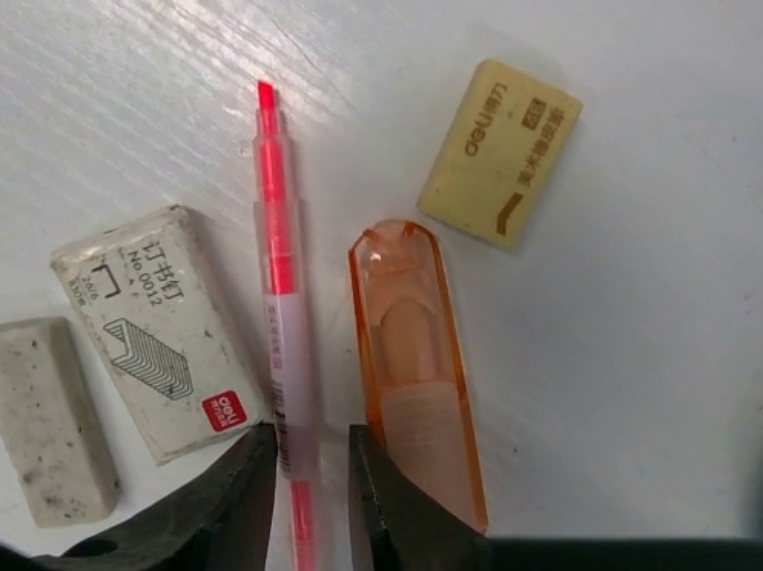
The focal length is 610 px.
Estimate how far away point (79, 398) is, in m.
0.150
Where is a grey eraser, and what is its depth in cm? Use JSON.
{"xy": [28, 364], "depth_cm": 14.3}
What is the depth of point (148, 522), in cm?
8.5
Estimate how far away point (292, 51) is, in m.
0.127
